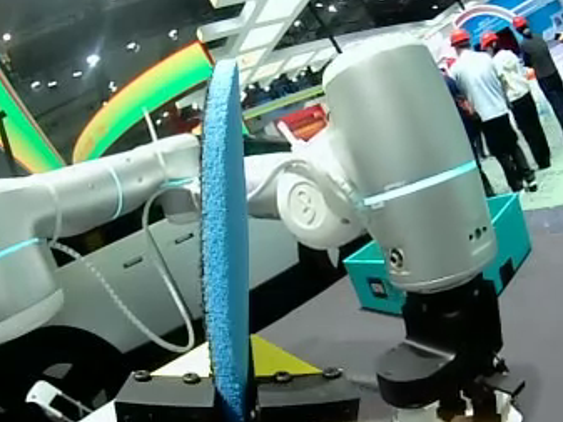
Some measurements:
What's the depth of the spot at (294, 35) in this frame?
7.54 meters

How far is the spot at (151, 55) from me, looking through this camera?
6.28 meters

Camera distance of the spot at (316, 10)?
7.29 meters

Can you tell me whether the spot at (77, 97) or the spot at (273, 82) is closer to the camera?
the spot at (77, 97)

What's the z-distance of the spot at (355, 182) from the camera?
0.27 meters

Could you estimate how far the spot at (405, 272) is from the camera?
0.25 meters

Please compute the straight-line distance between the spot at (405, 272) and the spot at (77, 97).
7.10 meters

